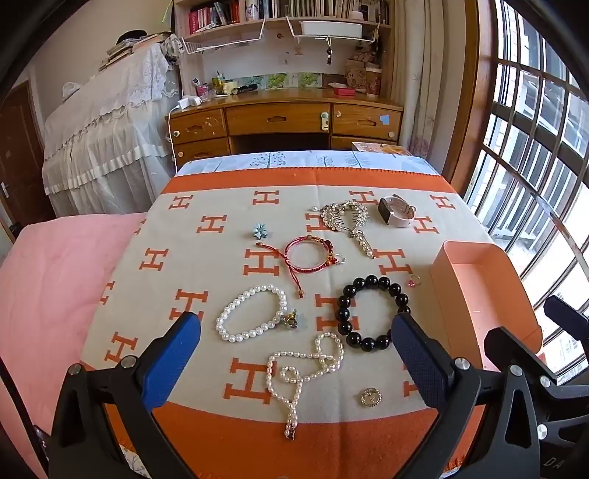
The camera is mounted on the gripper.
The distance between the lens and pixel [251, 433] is 0.152 m.
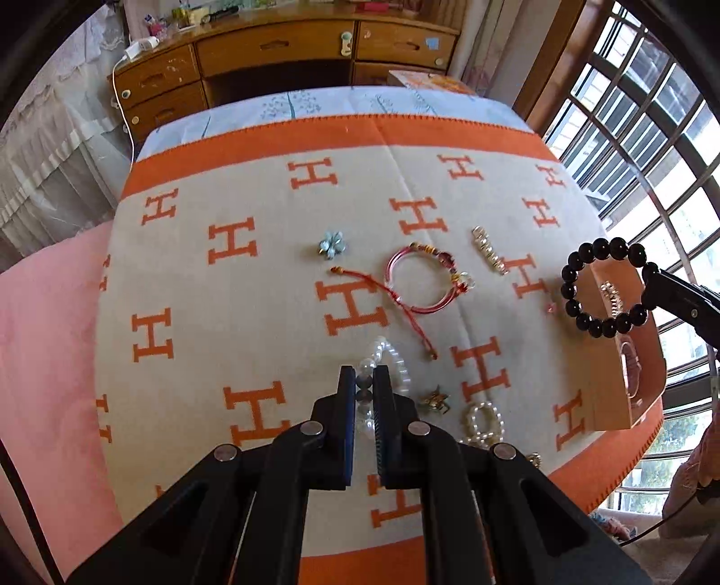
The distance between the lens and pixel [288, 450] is 0.068 m.
